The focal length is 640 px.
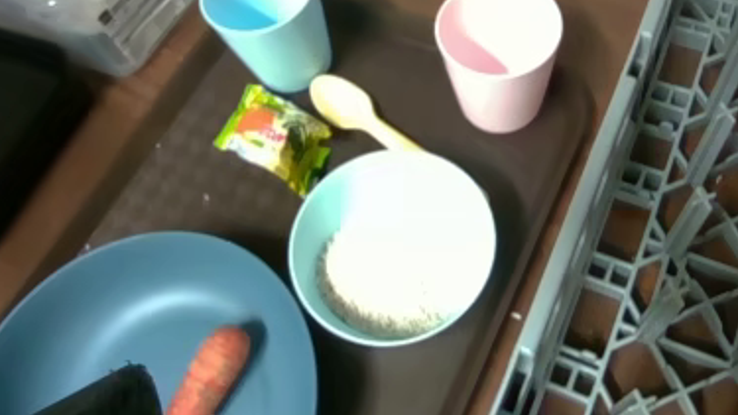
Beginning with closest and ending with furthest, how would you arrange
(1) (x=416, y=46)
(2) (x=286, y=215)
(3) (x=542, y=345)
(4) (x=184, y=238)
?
1. (3) (x=542, y=345)
2. (4) (x=184, y=238)
3. (2) (x=286, y=215)
4. (1) (x=416, y=46)

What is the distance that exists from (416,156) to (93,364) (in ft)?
0.778

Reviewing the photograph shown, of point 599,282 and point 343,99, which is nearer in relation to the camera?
point 599,282

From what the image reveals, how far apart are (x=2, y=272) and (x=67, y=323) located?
0.096 m

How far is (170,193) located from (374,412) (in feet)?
0.703

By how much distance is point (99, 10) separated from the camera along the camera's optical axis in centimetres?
46.9

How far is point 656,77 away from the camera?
1.348 ft

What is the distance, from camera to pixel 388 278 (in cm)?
40.1

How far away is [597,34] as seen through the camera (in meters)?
0.457

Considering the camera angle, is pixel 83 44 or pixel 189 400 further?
pixel 83 44

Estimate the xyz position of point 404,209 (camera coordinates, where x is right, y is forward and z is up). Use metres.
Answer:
(0.024, 0.412, -0.001)

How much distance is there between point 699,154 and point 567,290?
12.1cm

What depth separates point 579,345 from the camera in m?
0.364

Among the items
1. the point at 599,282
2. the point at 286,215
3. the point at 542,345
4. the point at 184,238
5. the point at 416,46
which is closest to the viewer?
the point at 542,345

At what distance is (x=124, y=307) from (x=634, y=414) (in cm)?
31.0

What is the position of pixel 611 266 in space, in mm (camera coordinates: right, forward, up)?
(146, 369, -36)

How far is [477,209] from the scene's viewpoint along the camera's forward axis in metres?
0.374

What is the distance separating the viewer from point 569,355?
1.170ft

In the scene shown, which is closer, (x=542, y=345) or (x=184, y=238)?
(x=542, y=345)

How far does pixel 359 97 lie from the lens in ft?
1.512

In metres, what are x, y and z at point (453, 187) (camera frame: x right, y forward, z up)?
(0.052, 0.386, 0.012)

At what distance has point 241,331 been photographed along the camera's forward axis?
0.401 metres

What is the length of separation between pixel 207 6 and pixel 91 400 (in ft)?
1.249
